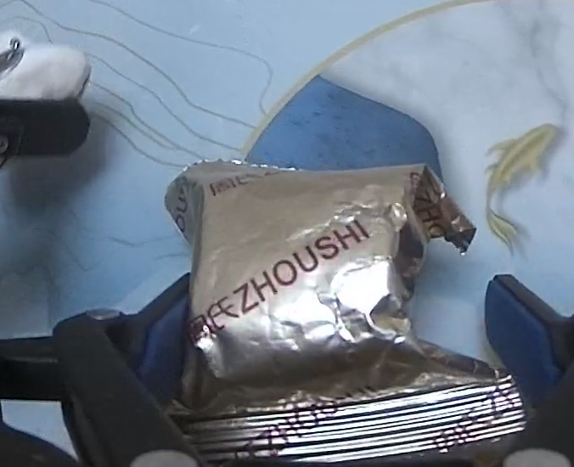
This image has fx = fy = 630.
1. Camera-to-spot at (444,212) range, in centimetres? Answer in JSON.
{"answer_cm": 14}
2. Out of the spot at (293,36) and the spot at (539,245), which one is the farther away? Answer in JSON.
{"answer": "spot at (293,36)"}
3. camera to the spot at (443,113) distance pls
Measure in centimetres. Answer in JSON.
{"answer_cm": 21}
4. Find the depth of the spot at (12,253). Measure in centimetres. Answer in JSON.
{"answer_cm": 22}
5. What is the distance between the camera and the spot at (450,396), in centimetres? Answer in JSON.
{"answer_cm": 12}
